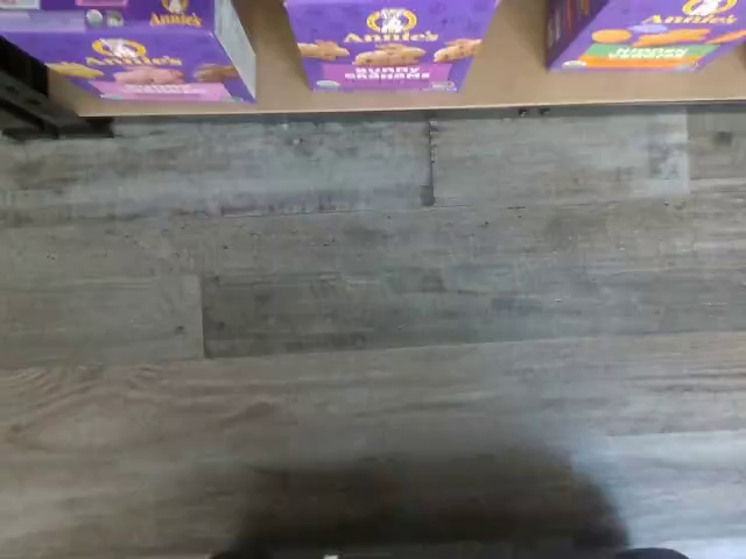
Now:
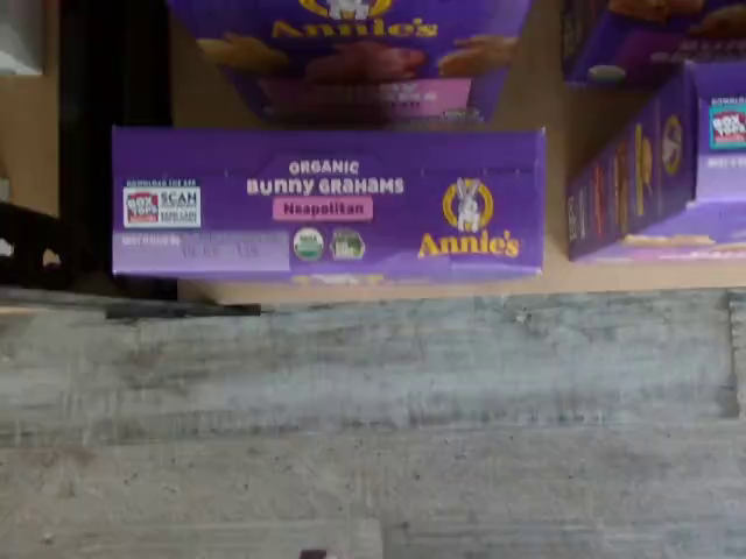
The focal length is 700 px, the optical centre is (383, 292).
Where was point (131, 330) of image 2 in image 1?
[19, 148]
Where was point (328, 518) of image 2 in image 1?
[163, 276]
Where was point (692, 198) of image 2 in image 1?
out of view
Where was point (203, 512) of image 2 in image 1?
[75, 273]
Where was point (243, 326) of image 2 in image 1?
[101, 145]
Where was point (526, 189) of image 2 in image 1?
out of view
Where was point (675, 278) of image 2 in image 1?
[375, 102]
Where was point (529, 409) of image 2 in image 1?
[300, 202]
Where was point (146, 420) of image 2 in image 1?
[32, 211]
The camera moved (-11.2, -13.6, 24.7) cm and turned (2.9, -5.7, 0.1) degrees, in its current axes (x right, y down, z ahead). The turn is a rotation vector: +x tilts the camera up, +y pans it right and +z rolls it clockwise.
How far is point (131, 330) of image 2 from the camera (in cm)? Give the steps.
Match in image 1: (19, 148)
Lens distortion: small
Without the rotation = (19, 148) rotated by (-2.9, 5.7, -0.1) degrees = (106, 191)
Parallax in y = 191 − 330 = -139 px
Pixels from centre = 191 − 292 = -101 px
Depth = (focal length × move down − pixels from centre × move ahead) / parallax = (700 × (-13.6) − (-101) × 24.7) / (-139) = (-9520 − (-2494.7)) / (-139) = -7025.3 / (-139) = 50.5 cm
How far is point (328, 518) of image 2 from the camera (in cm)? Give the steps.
Match in image 1: (163, 276)
Lens distortion: small
Without the rotation = (163, 276) rotated by (-2.9, 5.7, -0.1) degrees = (237, 312)
Parallax in y = 312 − 518 = -206 px
Pixels from centre = 312 − 292 = 20 px
Depth = (focal length × move down − pixels from centre × move ahead) / parallax = (700 × (-13.6) − 20 × 24.7) / (-206) = (-9520 − 494) / (-206) = -10014 / (-206) = 48.6 cm
